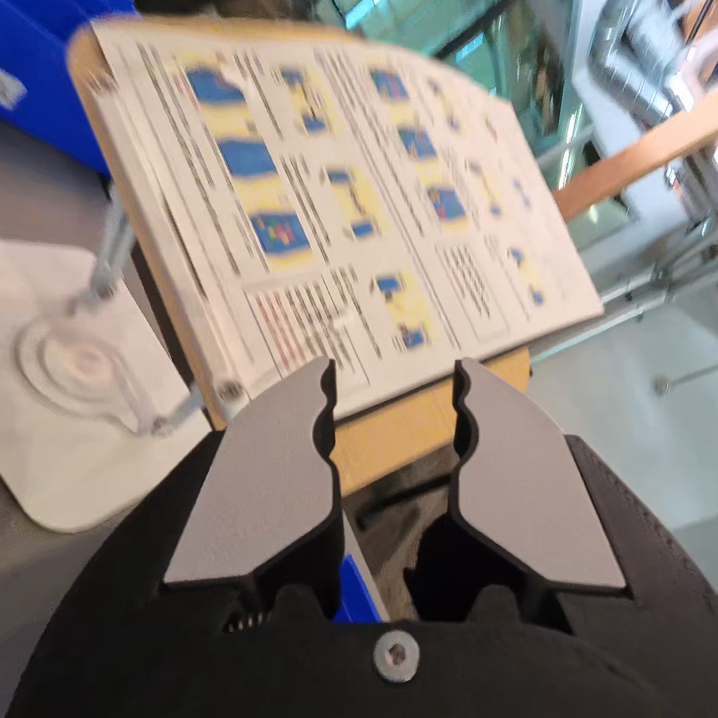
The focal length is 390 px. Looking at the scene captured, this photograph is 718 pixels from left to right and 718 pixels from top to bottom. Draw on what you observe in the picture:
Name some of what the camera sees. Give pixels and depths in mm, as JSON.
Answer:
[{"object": "white base plate", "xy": [52, 424], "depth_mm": 303}, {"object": "blue box", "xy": [11, 25], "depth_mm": 342}]

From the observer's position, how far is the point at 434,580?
48.48 inches

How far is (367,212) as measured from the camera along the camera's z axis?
29.5 centimetres

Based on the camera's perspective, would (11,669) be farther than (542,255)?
No

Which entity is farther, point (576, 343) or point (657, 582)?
point (576, 343)

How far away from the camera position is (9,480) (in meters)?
0.266

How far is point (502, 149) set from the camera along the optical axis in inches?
16.16

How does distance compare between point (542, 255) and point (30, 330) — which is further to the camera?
point (542, 255)

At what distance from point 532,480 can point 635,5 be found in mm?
3887

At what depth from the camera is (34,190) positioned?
398 mm

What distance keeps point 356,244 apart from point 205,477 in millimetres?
231

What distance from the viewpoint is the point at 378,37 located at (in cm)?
526.5

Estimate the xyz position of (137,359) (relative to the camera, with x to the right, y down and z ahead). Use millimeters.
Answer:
(-206, 2, 389)

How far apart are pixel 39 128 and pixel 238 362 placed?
37.5 cm

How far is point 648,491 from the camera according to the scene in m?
3.648

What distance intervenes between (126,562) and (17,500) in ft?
0.901

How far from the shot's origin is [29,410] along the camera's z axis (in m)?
0.296

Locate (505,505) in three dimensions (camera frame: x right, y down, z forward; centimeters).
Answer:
(2.8, 2.8, 7.0)
